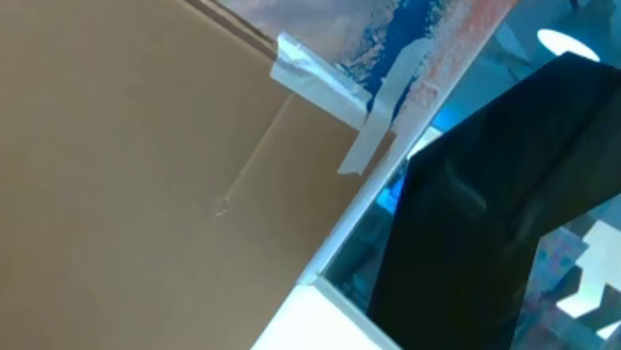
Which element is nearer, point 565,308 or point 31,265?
point 31,265

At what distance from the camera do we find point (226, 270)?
703 mm

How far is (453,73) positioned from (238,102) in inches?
13.79

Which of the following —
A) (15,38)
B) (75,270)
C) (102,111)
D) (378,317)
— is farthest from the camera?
(378,317)

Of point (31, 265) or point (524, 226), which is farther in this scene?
point (524, 226)

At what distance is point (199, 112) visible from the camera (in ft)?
1.870

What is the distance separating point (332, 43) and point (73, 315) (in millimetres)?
405

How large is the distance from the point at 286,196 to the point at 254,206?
4.9cm

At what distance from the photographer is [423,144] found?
854mm

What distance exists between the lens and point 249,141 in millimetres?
632

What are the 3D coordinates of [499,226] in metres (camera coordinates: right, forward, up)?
(0.234, 0.769, -0.067)

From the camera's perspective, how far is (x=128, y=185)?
551mm

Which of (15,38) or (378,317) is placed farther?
(378,317)

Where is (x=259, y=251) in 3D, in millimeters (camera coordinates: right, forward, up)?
(-66, 728, -97)

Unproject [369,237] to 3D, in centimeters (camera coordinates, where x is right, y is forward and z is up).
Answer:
(8.2, 84.6, -9.0)

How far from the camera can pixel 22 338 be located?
545 millimetres

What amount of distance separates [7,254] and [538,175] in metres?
0.626

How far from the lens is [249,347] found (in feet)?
2.663

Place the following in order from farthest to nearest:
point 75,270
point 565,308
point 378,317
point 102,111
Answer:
point 378,317 → point 565,308 → point 75,270 → point 102,111

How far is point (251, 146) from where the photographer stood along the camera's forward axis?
0.639 meters

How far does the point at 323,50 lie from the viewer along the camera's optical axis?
0.645 m

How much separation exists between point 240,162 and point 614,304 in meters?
0.444

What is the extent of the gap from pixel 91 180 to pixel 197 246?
0.563ft
